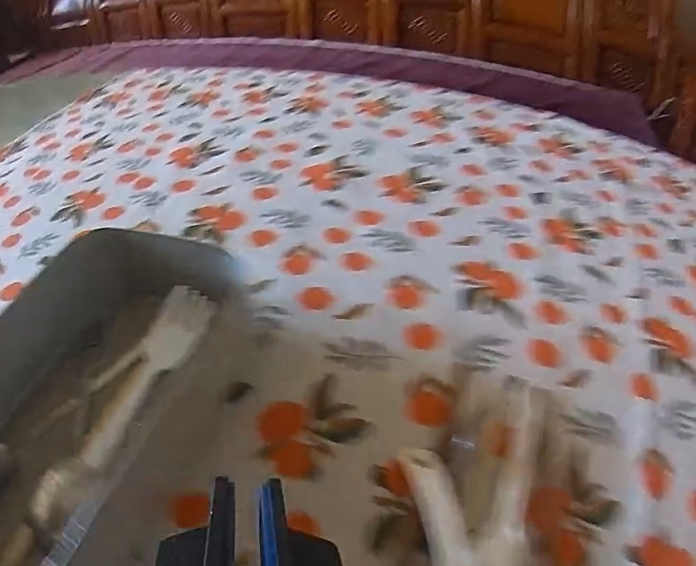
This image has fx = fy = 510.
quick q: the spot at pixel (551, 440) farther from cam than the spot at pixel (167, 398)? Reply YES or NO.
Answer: YES
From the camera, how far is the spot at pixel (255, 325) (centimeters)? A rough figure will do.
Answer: 29
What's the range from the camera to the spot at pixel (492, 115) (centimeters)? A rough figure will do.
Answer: 57
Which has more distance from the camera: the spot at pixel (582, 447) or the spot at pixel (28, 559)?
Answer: spot at pixel (582, 447)
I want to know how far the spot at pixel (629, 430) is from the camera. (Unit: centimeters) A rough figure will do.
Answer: 25
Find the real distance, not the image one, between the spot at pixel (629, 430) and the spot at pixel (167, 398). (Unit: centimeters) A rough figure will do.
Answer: 25
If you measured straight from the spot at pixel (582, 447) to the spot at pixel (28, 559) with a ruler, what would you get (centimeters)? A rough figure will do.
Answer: 29
